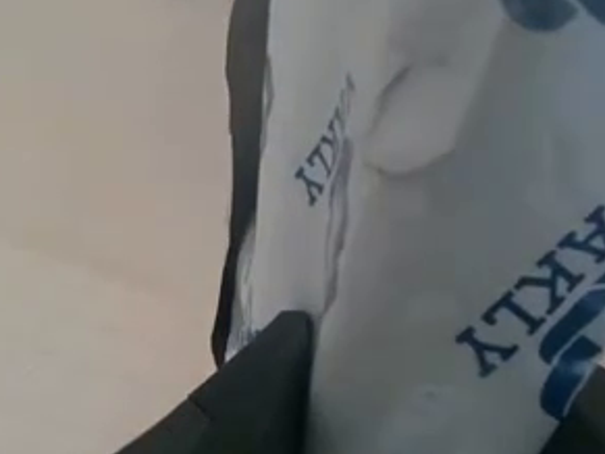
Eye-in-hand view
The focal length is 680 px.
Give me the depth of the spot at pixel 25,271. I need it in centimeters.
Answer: 34.2 centimeters
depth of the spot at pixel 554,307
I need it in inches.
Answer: 2.6 inches
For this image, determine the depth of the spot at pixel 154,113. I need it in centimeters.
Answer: 30.4 centimeters
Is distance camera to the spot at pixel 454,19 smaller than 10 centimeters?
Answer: yes
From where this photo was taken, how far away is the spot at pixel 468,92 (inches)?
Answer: 2.4 inches
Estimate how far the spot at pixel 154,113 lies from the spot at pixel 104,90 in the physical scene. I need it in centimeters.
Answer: 2.4 centimeters
